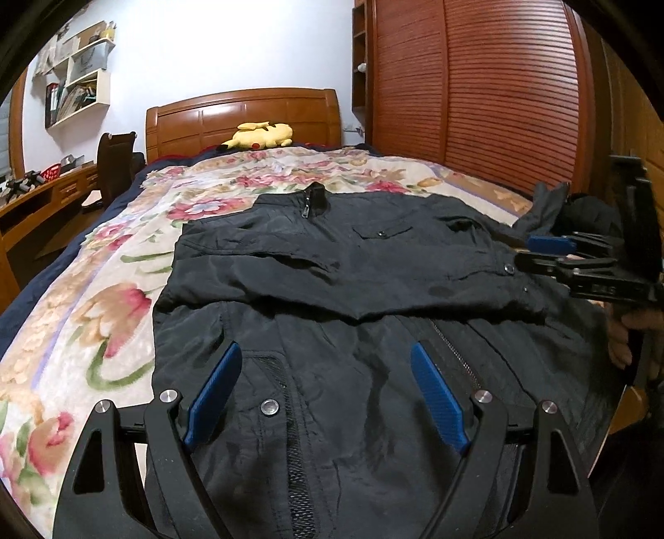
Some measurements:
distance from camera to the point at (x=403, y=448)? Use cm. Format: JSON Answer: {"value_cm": 11.7}
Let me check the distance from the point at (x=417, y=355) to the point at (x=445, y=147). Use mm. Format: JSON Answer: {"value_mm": 1206}
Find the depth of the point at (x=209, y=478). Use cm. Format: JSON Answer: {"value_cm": 9.9}
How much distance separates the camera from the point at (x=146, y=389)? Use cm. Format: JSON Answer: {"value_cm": 16.4}
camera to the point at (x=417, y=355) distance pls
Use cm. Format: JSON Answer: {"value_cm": 10.6}
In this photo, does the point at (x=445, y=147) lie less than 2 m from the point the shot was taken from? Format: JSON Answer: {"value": true}
